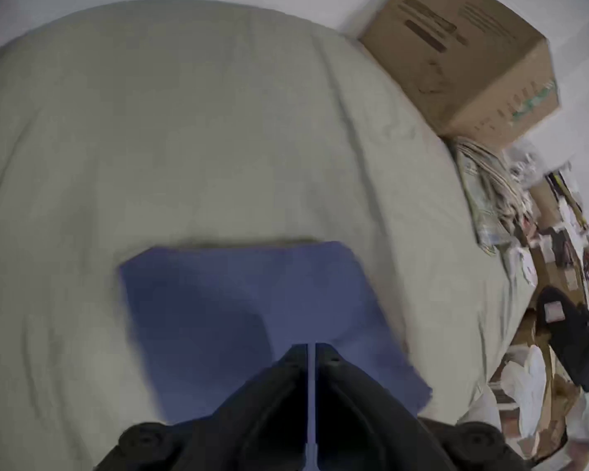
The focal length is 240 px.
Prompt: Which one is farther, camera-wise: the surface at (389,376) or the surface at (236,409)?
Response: surface at (389,376)

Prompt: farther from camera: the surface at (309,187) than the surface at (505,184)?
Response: no

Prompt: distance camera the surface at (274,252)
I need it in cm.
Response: 20.8

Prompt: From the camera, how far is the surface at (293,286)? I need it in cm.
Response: 20.4

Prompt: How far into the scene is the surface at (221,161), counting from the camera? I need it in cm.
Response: 23.6

